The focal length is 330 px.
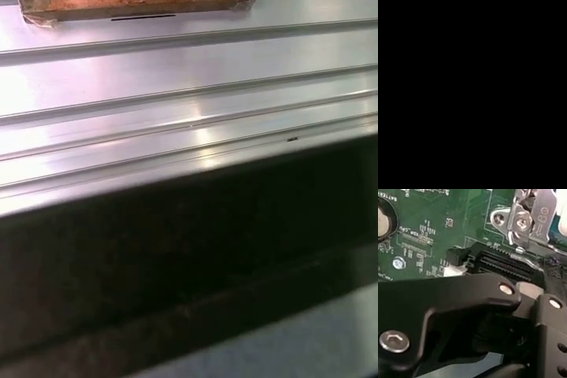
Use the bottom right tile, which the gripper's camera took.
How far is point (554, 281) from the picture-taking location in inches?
5.39

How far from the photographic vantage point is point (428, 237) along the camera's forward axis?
183mm

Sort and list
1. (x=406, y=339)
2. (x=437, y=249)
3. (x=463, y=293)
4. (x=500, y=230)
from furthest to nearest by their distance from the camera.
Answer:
(x=437, y=249) → (x=500, y=230) → (x=463, y=293) → (x=406, y=339)

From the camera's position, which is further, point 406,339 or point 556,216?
point 556,216

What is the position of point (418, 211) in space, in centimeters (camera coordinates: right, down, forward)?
(-2.7, -3.7, 17.8)

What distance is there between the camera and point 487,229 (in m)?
0.166

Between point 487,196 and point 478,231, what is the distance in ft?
0.061

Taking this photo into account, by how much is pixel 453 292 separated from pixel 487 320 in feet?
0.050

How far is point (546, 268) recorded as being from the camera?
147 millimetres

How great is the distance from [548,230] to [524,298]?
4.2 centimetres

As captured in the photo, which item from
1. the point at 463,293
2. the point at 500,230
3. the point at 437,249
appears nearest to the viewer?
the point at 463,293

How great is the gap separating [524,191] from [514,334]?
66 mm

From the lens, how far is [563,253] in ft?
0.487

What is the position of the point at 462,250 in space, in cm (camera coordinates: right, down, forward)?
(-0.4, -1.6, 16.3)

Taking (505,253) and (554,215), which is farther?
(505,253)

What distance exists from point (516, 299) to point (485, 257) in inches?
2.42

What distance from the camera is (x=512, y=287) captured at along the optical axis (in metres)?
0.113

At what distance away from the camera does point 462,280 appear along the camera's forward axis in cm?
10.5

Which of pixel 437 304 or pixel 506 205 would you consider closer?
pixel 437 304

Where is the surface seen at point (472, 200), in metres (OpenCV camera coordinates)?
(0.001, -0.040, 0.162)

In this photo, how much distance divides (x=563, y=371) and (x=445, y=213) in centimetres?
11.3

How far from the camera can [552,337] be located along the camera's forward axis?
9.2 centimetres

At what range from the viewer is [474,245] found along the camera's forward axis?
0.554 ft
